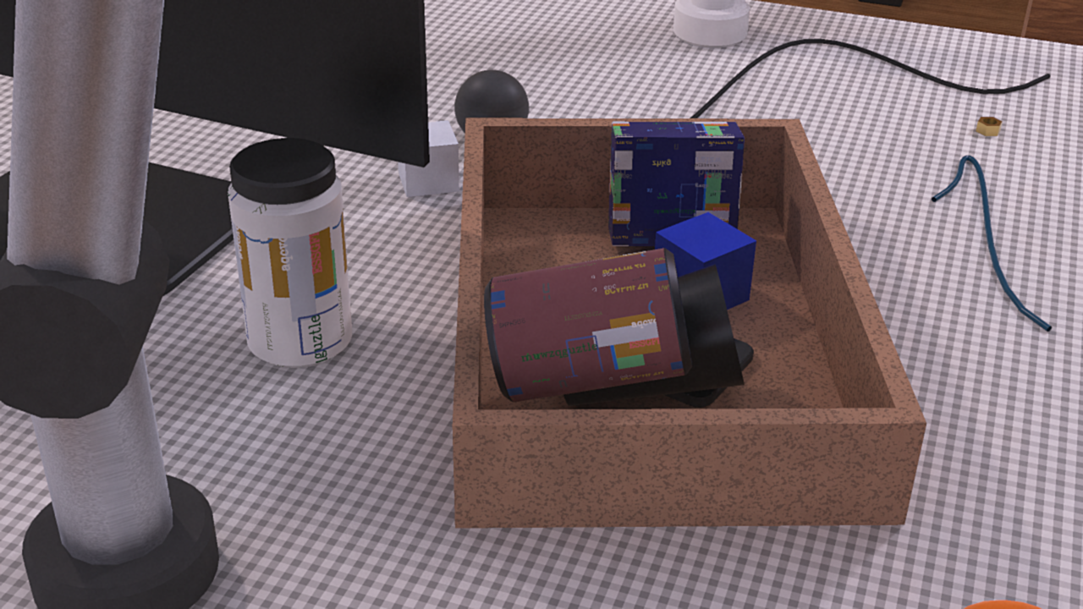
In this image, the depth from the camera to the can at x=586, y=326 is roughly 0.76 m.
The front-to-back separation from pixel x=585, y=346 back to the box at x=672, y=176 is 0.25 m.
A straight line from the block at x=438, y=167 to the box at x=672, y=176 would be 0.20 m long.
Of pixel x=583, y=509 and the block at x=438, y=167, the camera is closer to pixel x=583, y=509.
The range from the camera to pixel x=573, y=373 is 0.77 m.
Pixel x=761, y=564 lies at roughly 0.76 m from the camera.
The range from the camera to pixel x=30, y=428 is 0.85 m.
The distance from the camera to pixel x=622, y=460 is 0.76 m.
